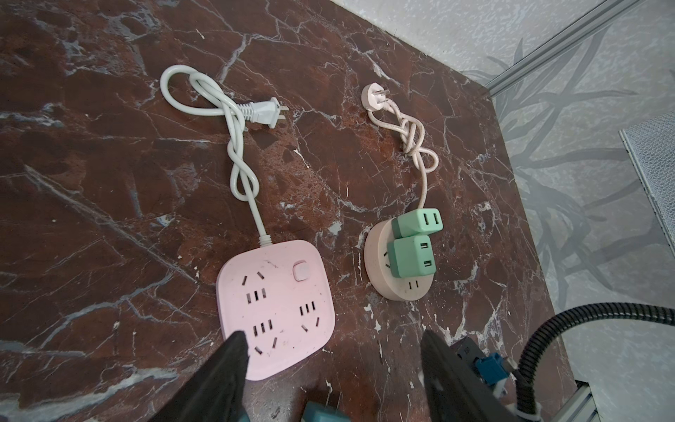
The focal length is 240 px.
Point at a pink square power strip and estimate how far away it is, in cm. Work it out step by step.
Position in the image: (272, 289)
Edges: (221, 324), (331, 294)
Apparent size = √((331 − 221)² + (324 − 294)²) = 114 px
Real size ≈ 9.9 cm
Distance = focal length × real size / apparent size = 240 × 9.9 / 114 = 20.8 cm
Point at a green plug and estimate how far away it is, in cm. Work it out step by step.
Position in the image: (409, 251)
Edges: (389, 261), (432, 253)
Apparent size = √((432 − 389)² + (261 − 253)²) = 44 px
Real size ≈ 4.9 cm
Distance = focal length × real size / apparent size = 240 × 4.9 / 44 = 26.7 cm
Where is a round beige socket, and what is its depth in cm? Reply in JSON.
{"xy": [397, 289], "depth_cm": 28.5}
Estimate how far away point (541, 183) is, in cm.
61.3
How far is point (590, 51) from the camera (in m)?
0.54
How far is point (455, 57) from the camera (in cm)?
59.8
